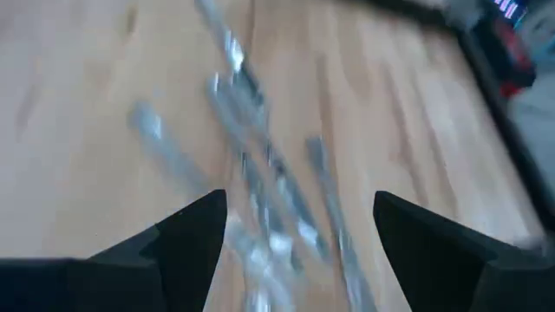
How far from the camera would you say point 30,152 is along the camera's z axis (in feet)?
0.682

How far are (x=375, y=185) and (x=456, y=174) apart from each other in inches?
5.24

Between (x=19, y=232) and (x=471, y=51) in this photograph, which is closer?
(x=19, y=232)

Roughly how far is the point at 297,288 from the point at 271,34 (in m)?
0.299

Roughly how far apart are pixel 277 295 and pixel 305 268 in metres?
0.032

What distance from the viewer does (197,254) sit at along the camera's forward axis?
7.6 centimetres

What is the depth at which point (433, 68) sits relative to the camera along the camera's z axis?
463 mm

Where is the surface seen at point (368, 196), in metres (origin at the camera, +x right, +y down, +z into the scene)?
(0.096, 0.044, 0.293)

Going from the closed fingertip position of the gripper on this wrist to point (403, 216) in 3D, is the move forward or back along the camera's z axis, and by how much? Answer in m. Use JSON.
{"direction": "back", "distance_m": 0.023}

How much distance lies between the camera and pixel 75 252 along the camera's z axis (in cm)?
18.9

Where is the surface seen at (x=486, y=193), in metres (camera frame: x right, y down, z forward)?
(0.268, 0.051, 0.357)

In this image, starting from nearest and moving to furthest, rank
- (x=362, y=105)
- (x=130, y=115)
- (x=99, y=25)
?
(x=130, y=115) < (x=99, y=25) < (x=362, y=105)

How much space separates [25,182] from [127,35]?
0.170 metres

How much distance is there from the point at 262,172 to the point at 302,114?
0.300 feet

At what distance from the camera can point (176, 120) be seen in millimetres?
261

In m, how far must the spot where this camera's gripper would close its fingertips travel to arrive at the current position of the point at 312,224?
0.157

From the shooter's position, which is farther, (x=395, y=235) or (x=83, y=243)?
(x=83, y=243)

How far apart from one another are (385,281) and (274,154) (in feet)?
0.509

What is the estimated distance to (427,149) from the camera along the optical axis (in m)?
0.361

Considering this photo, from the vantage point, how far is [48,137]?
218mm

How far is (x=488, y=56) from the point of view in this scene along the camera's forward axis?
5.061ft

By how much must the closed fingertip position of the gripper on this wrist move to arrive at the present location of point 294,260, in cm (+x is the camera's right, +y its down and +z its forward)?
(0.5, 7.1, 12.6)

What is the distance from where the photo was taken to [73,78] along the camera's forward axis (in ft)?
0.811

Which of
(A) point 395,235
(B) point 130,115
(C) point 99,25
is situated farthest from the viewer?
(C) point 99,25

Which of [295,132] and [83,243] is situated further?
[295,132]

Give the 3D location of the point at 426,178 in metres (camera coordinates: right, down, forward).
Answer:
(0.179, 0.030, 0.334)

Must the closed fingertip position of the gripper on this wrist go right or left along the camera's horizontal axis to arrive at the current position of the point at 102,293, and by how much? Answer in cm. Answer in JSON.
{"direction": "left", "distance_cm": 3.6}
